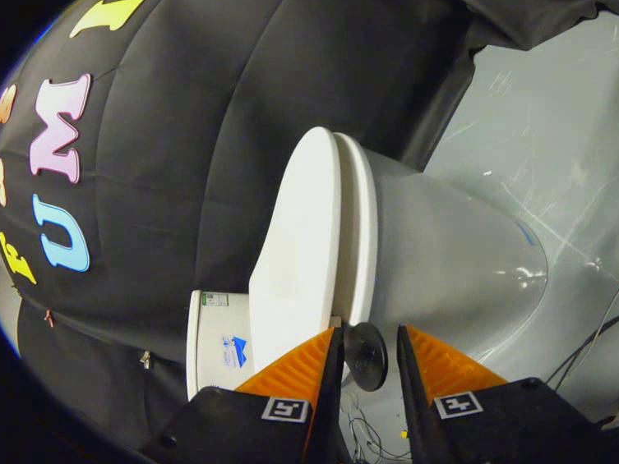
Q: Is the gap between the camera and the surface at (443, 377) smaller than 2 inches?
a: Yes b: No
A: b
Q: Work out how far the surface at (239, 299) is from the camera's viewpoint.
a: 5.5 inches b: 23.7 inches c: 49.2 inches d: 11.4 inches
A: b
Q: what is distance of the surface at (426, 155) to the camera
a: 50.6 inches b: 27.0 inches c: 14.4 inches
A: b
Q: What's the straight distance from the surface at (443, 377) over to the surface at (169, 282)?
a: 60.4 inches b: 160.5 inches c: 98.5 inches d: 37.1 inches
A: d
